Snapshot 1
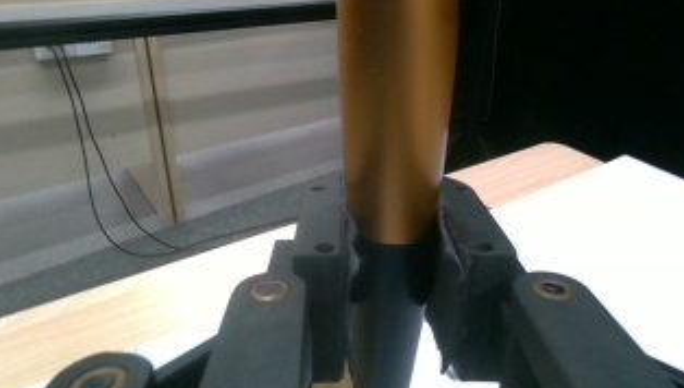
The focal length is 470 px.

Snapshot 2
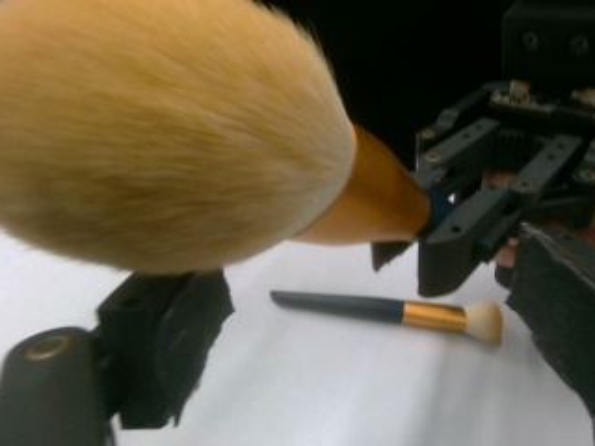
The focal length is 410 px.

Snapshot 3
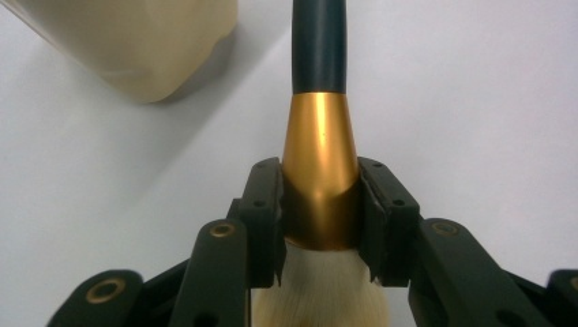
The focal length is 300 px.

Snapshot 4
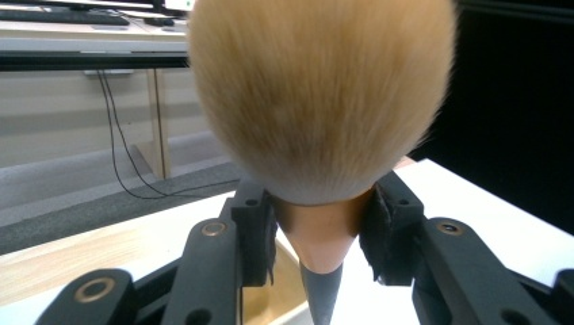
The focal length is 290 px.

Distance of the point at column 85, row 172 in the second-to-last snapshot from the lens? 148 millimeters
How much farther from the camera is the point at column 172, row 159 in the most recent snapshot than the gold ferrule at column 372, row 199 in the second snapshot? 1466 millimeters
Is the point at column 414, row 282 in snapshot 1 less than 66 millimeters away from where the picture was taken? nope
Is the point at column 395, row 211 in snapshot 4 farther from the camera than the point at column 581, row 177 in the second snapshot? nope
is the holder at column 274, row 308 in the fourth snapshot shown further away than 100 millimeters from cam yep
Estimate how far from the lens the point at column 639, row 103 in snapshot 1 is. 1066 millimeters
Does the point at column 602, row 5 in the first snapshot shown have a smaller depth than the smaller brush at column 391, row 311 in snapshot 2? nope
